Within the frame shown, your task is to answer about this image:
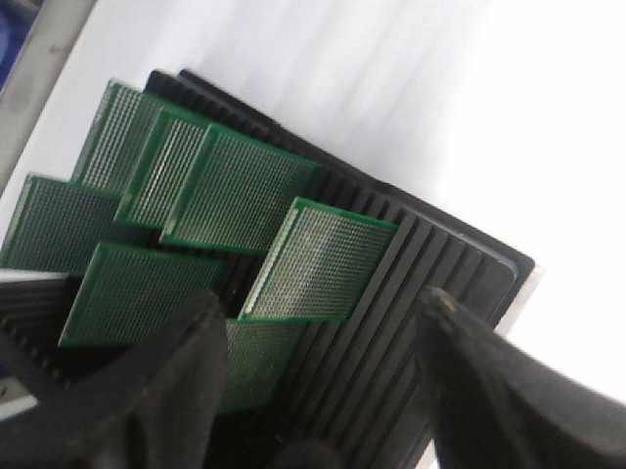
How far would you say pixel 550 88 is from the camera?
0.873ft

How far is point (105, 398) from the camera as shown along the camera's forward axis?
75mm

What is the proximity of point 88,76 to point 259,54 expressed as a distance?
0.500 ft

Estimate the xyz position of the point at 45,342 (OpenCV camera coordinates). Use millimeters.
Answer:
(-147, 71, 265)

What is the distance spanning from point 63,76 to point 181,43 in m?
0.115

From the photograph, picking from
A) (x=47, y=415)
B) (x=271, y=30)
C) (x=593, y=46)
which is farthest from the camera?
(x=271, y=30)

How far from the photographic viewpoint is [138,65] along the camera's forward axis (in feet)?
1.214

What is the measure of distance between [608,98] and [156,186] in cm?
24.1

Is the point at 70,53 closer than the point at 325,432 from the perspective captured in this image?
No

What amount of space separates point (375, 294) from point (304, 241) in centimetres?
6.4

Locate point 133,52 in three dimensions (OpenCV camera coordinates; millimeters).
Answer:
(-139, -124, 373)

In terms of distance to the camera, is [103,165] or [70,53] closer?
[103,165]

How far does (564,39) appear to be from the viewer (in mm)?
266

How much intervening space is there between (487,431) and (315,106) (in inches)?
10.08

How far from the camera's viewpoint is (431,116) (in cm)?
28.8

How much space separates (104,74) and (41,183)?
14.7 cm

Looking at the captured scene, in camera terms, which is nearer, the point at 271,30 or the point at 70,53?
the point at 271,30

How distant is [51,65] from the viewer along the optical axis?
389 mm

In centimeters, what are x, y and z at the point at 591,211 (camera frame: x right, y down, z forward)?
(14.6, -0.1, 25.4)

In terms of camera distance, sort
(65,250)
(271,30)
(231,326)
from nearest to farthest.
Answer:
1. (231,326)
2. (65,250)
3. (271,30)

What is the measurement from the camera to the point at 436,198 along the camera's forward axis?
28.2cm

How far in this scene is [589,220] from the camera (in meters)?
0.254

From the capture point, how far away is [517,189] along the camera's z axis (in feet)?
0.877
